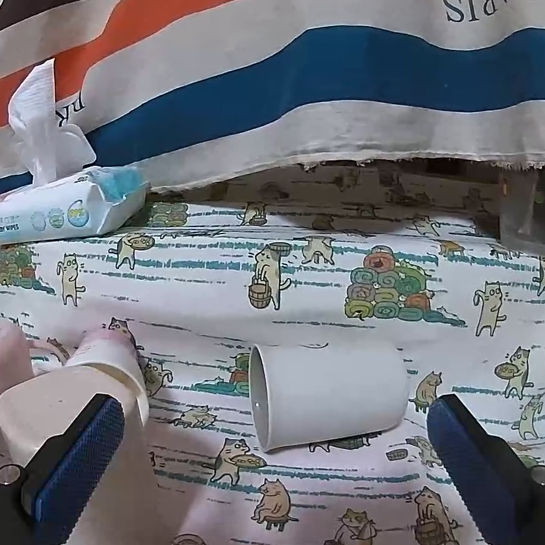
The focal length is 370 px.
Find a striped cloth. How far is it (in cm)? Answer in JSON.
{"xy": [222, 32], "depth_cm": 28.7}
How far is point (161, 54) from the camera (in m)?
0.309
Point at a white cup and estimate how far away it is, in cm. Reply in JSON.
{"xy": [337, 389], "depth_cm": 24.2}
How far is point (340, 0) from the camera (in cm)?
21.7
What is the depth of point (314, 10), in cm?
22.6
